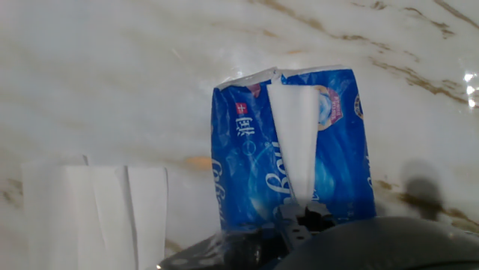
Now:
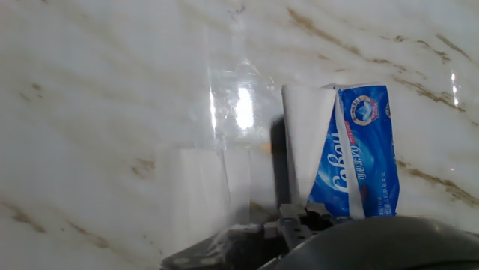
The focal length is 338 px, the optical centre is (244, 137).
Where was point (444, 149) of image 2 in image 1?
[447, 163]
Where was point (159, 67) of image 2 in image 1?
[41, 51]
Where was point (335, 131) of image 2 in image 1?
[275, 139]
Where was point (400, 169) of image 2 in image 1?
[381, 193]
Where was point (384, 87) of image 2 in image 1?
[350, 72]
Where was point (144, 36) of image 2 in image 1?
[23, 10]
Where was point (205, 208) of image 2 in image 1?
[101, 250]
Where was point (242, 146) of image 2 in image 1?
[156, 161]
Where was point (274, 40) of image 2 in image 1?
[201, 11]
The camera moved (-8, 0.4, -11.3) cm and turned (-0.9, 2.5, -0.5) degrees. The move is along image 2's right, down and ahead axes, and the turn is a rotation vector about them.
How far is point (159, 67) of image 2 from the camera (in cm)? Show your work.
Same point in image 1: (41, 51)
Lens distortion: small
Corrected for the turn = (41, 51) rotated by (0.9, -2.5, 0.5) degrees = (20, 41)
Parallax in x = 20 − 159 = -139 px
Pixels from centre = 20 − 244 = -224 px
Depth = (focal length × move right − pixels from centre × move ahead) ÷ parallax = (338 × (-8) − (-224) × (-11.3)) ÷ (-139) = (-2704 − 2531.2) ÷ (-139) = -5235.2 ÷ (-139) = 37.7 cm
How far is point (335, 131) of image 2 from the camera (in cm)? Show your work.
Same point in image 1: (275, 139)
Lens distortion: small
Corrected for the turn = (275, 139) rotated by (0.9, -2.5, 0.5) degrees = (260, 134)
Parallax in x = 260 − 335 = -75 px
Pixels from centre = 260 − 244 = 16 px
Depth = (focal length × move right − pixels from centre × move ahead) ÷ parallax = (338 × (-8) − 16 × (-11.3)) ÷ (-75) = (-2704 − (-180.8)) ÷ (-75) = -2523.2 ÷ (-75) = 33.6 cm
